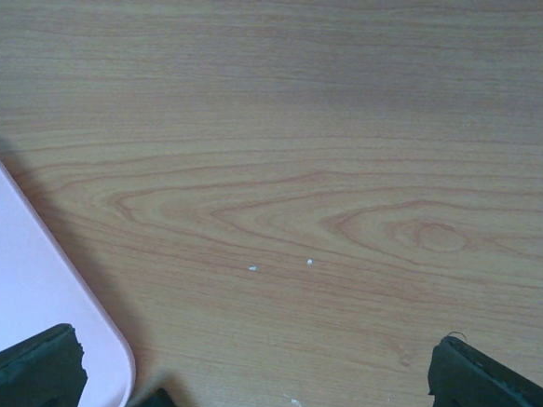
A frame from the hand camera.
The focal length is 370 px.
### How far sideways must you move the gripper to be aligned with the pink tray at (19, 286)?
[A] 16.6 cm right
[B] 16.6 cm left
[B] 16.6 cm left

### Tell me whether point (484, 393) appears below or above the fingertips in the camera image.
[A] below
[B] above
[A] below

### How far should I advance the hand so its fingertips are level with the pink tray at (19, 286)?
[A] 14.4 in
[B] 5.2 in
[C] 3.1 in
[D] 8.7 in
[B] 5.2 in

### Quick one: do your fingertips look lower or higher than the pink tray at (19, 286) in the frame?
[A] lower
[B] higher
[A] lower

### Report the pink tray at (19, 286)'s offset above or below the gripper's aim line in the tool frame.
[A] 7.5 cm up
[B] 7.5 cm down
[B] 7.5 cm down

